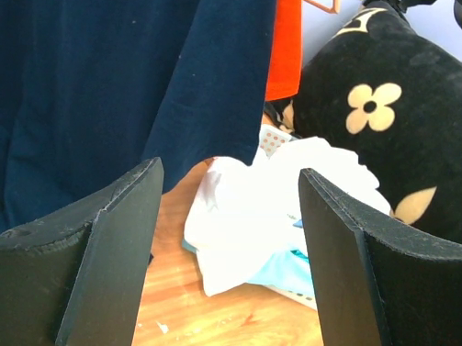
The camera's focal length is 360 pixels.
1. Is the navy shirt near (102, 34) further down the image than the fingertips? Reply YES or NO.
NO.
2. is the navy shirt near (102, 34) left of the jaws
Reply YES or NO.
YES.
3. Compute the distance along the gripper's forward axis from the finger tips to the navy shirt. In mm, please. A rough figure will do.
201
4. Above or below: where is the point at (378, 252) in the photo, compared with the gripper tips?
Below.
